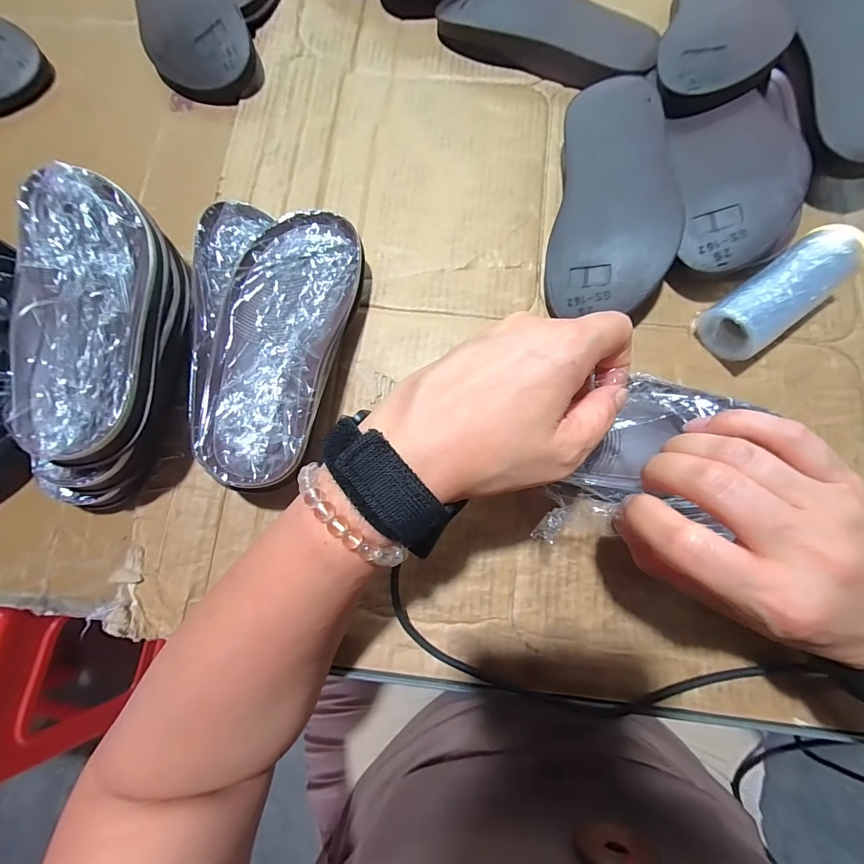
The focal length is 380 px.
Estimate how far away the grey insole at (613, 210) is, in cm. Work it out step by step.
Edge pixels: (637, 75), (604, 311)
Physical size ~ 17.7 cm
Apparent size = sqrt((637 - 604)**2 + (311 - 75)**2) = 238 px
Distance from the camera = focal length * physical size / apparent size = 380 * 17.7 / 238 = 28.3 cm
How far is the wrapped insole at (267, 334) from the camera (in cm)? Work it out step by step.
Edge pixels: (323, 210), (228, 488)
Physical size ~ 20.0 cm
Apparent size = sqrt((323 - 228)**2 + (488 - 210)**2) = 294 px
Distance from the camera = focal length * physical size / apparent size = 380 * 20.0 / 294 = 25.9 cm
